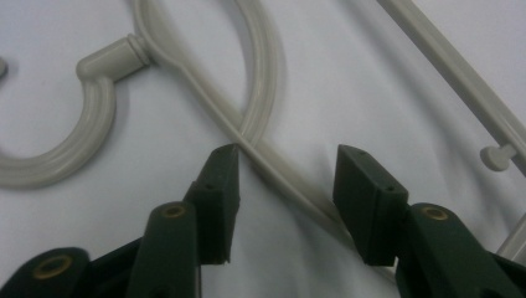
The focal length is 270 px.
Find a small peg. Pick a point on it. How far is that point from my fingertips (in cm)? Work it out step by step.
Where the fingertips would meet: pixel (283, 169), depth ≈ 11.2 cm
Small peg: pixel (498, 155), depth ≈ 11.5 cm
Ahead = object depth - fingertip depth = 11.5 - 11.2 = 0.3 cm
Right of the fingertips ≈ 9.3 cm
Down from the fingertips ≈ -0.6 cm
Total distance = sqrt(ahead^2 + right^2 + down^2) = sqrt(0.3^2 + 9.3^2 + (-0.6)^2) = 9.3 cm
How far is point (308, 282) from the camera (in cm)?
10.4
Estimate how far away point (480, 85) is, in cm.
12.6
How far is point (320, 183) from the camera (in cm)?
11.3
